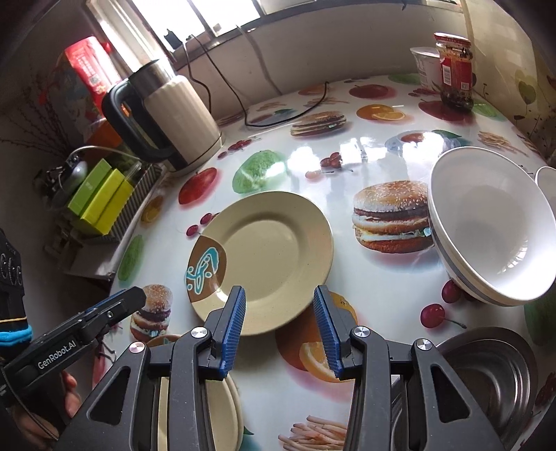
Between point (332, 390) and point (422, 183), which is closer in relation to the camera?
point (332, 390)

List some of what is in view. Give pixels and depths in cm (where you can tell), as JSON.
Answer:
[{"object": "red-capped jar", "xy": [455, 73]}, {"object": "steel bowl", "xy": [487, 382]}, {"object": "white tub", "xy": [426, 66]}, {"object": "cream kettle", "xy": [174, 115], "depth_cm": 30.1}]

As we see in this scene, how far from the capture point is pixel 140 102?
0.257m

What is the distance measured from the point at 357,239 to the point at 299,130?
0.742ft

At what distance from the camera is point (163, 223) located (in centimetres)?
32.2

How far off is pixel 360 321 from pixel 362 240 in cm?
7.0

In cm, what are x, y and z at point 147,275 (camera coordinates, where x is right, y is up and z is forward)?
(-19.0, -5.8, 26.8)

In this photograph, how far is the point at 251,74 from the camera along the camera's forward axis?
436mm

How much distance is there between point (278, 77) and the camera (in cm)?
43.6

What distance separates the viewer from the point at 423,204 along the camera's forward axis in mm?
166

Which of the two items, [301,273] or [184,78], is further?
[184,78]

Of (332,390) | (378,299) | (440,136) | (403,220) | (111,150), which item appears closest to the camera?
(332,390)

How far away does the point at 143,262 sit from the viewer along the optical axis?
0.949 feet

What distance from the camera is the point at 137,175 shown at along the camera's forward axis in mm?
450

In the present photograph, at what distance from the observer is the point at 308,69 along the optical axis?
16.04 inches

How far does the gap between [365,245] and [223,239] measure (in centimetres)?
14.4

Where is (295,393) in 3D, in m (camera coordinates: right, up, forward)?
(0.013, -0.117, 0.127)
